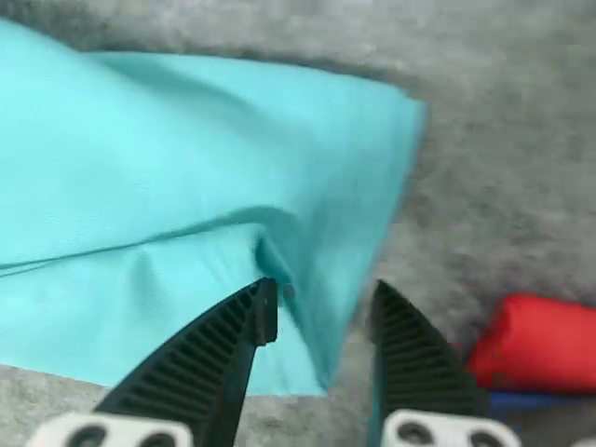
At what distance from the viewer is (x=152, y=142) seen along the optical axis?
13.1 cm

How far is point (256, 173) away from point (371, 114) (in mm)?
41

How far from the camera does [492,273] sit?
0.156 meters

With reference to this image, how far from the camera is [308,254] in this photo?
0.468 feet

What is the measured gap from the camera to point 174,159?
5.20 inches

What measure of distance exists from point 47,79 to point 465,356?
17.5 cm

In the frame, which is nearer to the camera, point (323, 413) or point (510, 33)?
point (510, 33)

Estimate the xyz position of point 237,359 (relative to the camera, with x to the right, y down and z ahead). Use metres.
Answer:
(-0.016, 0.032, 0.099)

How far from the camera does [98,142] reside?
5.01 inches

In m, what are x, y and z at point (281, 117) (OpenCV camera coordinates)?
(-0.008, -0.033, 0.130)

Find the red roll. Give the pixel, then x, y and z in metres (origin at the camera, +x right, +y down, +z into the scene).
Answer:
(540, 345), at (0.077, 0.040, 0.139)

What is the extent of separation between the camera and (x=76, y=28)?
0.413ft

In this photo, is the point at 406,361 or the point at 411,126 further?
the point at 411,126

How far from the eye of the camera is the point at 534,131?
13.7 cm

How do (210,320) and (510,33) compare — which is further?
(510,33)

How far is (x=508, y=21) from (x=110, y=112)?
122 millimetres

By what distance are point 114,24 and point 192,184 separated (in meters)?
0.052

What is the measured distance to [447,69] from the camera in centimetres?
13.1
